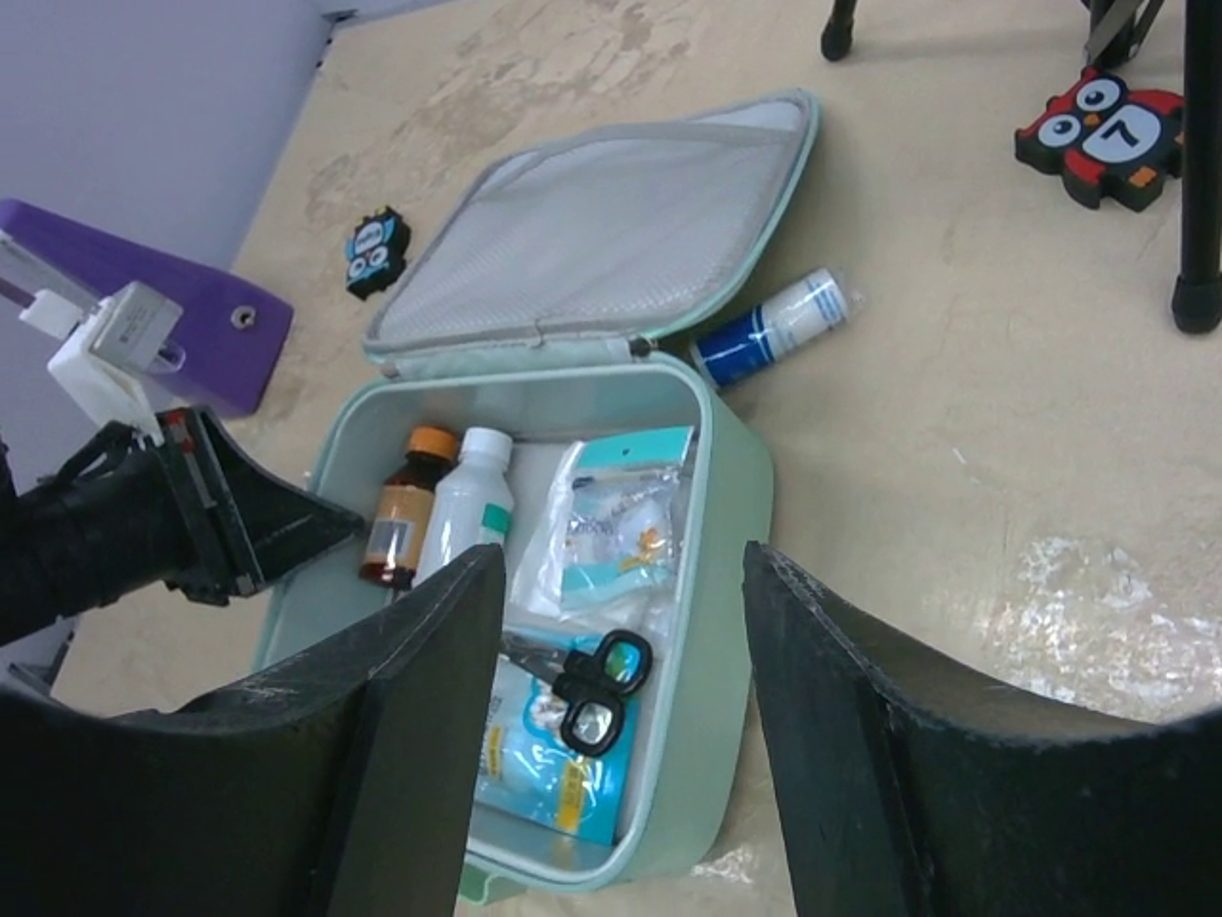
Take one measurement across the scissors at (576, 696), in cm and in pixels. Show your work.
Actual size ≈ 4.7 cm
Opposite edges: (576, 651), (578, 752)
Apparent size = √((578 - 576)² + (752 - 651)²) = 101 px
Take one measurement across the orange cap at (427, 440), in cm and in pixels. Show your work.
Actual size ≈ 2.9 cm
Opposite edges: (410, 437), (457, 446)
Apparent size = √((457 - 410)² + (446 - 437)²) = 48 px
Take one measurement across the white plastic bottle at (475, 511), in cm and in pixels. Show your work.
Actual size ≈ 4.5 cm
Opposite edges: (435, 501), (511, 520)
Apparent size = √((511 - 435)² + (520 - 501)²) = 78 px
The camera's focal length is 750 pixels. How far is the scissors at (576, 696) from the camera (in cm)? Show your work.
Distance = focal length · actual size / apparent size = 750 · 4.7 / 101 = 34.9 cm
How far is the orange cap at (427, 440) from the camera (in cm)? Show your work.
Distance = focal length · actual size / apparent size = 750 · 2.9 / 48 = 45.3 cm
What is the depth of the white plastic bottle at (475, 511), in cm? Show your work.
Distance = focal length · actual size / apparent size = 750 · 4.5 / 78 = 43.3 cm
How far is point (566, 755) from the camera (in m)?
0.356
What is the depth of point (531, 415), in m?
0.417
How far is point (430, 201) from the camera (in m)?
0.606
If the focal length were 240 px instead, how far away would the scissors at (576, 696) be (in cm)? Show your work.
Distance = focal length · actual size / apparent size = 240 · 4.7 / 101 = 11.2 cm
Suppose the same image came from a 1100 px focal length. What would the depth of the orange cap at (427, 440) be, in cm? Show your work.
Distance = focal length · actual size / apparent size = 1100 · 2.9 / 48 = 66.5 cm
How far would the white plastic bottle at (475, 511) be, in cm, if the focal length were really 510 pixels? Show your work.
Distance = focal length · actual size / apparent size = 510 · 4.5 / 78 = 29.4 cm
